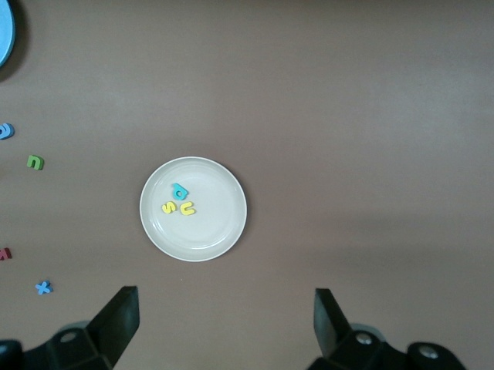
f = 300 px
**Question:** What's the distance from the claw tips to the beige plate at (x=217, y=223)?
A. 74.6 centimeters
B. 135.1 centimeters
C. 244.8 centimeters
D. 41.2 centimeters
**Answer:** D. 41.2 centimeters

